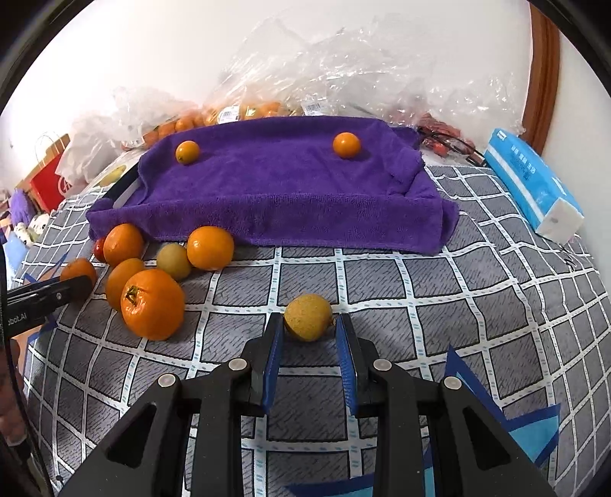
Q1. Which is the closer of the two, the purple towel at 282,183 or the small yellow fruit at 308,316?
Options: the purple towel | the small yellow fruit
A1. the small yellow fruit

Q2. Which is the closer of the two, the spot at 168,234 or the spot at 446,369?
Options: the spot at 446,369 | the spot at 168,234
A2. the spot at 446,369

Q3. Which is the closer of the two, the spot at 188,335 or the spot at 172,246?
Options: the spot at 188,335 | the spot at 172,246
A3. the spot at 188,335

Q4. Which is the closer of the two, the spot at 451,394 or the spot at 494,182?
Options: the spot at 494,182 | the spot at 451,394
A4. the spot at 451,394

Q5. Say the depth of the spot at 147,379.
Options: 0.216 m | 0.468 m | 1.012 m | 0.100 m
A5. 0.100 m

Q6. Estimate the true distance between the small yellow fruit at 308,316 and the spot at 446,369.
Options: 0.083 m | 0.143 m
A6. 0.083 m

